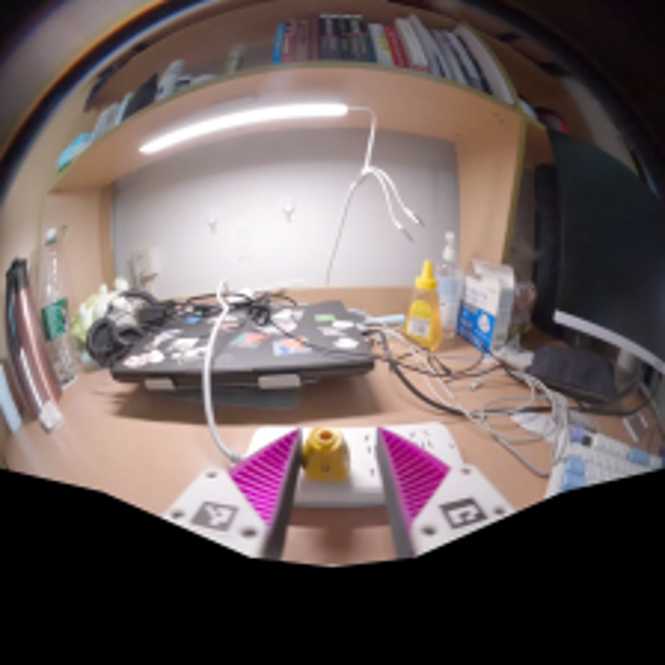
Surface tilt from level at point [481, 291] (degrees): 90°
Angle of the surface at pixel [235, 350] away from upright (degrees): 88°
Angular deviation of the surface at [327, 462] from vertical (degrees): 7°
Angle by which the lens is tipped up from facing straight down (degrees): 68°
